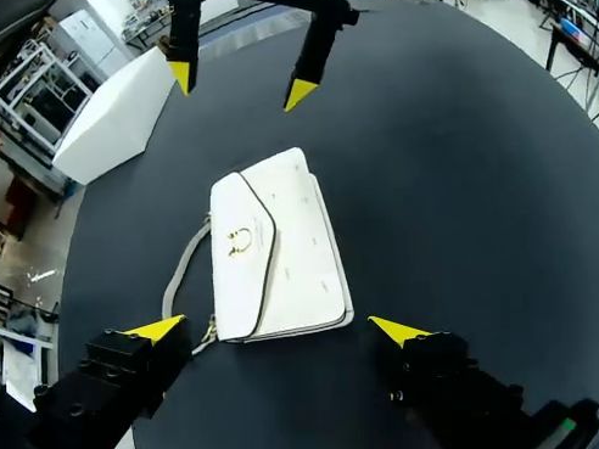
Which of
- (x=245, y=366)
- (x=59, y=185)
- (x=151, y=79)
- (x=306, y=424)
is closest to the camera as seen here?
(x=306, y=424)

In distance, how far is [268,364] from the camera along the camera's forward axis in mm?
253

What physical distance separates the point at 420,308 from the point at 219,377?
0.789 feet

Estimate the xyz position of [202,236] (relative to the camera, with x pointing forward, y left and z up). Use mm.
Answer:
(348, 137, -17)

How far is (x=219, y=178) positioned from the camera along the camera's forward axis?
0.397 m

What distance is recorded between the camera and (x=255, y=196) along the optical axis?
0.280 meters

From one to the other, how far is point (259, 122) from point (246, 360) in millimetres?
384

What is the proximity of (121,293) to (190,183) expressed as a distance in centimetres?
23.1

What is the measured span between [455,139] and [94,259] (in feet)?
2.283

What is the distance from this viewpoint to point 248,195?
0.284 metres

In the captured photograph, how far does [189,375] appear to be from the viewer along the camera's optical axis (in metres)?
0.263

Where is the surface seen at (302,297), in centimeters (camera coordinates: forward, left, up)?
(21.8, -0.3, -6.3)

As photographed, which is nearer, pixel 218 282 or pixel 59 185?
pixel 218 282

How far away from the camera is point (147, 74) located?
0.547m

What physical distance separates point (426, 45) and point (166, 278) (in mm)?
713

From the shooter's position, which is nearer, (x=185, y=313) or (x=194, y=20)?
(x=194, y=20)

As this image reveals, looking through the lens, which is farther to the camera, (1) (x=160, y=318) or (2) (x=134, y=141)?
(2) (x=134, y=141)

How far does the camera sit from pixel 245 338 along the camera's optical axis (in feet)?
0.758

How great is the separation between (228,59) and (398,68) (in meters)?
0.497

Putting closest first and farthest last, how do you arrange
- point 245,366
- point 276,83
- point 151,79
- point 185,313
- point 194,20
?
1. point 194,20
2. point 245,366
3. point 185,313
4. point 276,83
5. point 151,79

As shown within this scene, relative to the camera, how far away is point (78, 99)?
2.448 m

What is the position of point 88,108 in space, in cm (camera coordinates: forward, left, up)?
(52.5, 62.7, 36.3)

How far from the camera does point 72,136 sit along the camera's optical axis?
45.2cm
